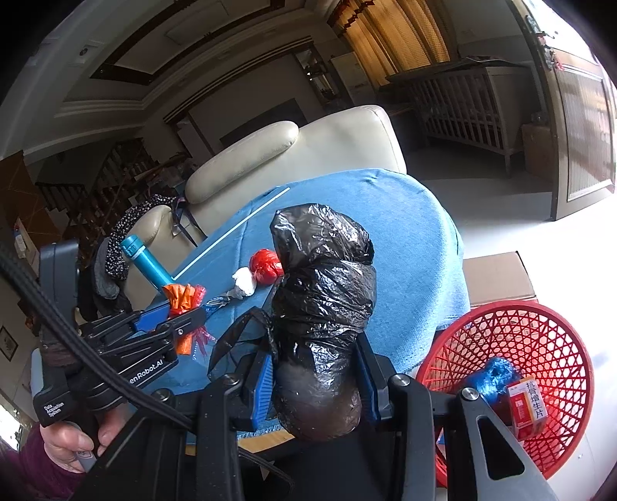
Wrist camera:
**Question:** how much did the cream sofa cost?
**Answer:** can't tell from the photo

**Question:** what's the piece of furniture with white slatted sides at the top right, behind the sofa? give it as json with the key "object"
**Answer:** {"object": "crib"}

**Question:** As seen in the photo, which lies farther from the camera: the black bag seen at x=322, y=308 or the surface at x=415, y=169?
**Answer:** the surface at x=415, y=169

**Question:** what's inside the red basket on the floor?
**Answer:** there's a crumpled blue plastic bag and a small red and white box in the red basket.

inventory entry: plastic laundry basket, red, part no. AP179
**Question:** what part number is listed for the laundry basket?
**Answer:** the part number listed is AP179.

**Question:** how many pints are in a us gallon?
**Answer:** 8 pints

